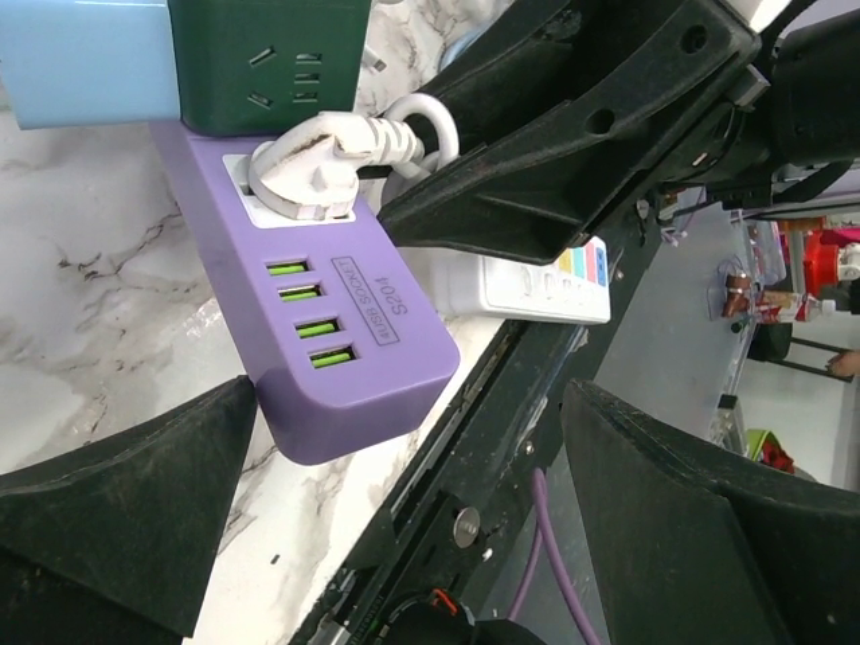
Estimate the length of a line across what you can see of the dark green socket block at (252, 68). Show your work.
Actual size ≈ 5.2 cm
Opposite edges: (178, 68), (359, 68)
Apparent size = 359 − 178 = 181 px
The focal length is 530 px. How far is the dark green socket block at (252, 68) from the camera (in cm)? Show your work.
Distance from the camera = focal length × actual size / apparent size = 530 × 5.2 / 181 = 15.2 cm
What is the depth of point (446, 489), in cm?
38.9
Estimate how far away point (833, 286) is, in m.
1.418
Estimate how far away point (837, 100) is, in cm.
19.4
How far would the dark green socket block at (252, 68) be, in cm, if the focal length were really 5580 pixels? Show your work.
Distance from the camera = focal length × actual size / apparent size = 5580 × 5.2 / 181 = 160.3 cm
